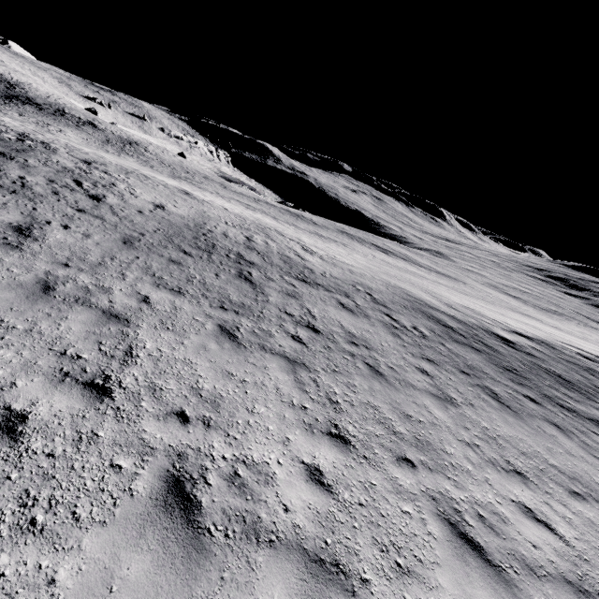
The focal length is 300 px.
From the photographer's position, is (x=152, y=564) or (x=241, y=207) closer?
(x=152, y=564)

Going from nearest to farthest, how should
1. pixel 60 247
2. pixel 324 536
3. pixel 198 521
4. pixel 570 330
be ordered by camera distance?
1. pixel 198 521
2. pixel 324 536
3. pixel 60 247
4. pixel 570 330

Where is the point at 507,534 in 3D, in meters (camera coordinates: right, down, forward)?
(3.32, 3.75, 4.77)

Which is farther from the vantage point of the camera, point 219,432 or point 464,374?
point 464,374

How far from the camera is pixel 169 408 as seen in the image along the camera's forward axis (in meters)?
4.80

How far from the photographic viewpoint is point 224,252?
1284 centimetres

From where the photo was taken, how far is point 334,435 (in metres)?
5.51

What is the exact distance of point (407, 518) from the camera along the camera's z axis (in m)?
4.44

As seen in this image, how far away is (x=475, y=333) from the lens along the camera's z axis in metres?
14.6

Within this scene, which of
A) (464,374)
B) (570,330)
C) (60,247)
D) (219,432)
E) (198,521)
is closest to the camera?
(198,521)

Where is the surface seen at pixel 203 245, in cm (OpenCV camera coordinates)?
(-406, -228, 1267)

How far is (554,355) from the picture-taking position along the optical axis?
15.7 metres

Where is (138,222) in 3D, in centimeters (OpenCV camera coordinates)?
(-668, -321, 1246)

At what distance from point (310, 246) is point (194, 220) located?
8744mm

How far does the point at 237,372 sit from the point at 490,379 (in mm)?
8990

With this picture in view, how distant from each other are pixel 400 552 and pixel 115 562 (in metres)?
3.35

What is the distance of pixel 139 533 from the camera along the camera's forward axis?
3170 millimetres

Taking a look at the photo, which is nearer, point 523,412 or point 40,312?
point 40,312

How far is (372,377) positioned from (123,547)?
20.0ft

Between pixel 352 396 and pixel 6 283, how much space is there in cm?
778

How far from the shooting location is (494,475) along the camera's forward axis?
6004 mm

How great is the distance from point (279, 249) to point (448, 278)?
4009cm

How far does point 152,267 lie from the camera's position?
9289 millimetres
